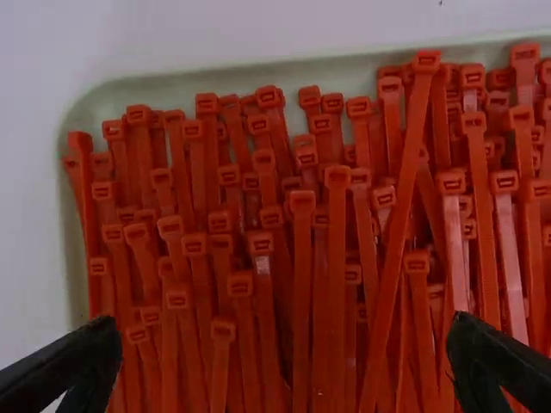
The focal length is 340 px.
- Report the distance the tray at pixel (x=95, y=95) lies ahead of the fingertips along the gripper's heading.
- About 8.1 cm.
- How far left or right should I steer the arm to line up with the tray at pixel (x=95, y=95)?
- Around 8.1 cm to the left.
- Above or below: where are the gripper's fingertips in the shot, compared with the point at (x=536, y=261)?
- The gripper's fingertips appear below the point at (x=536, y=261) in the shot.
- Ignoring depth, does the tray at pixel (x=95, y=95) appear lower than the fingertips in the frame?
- No.
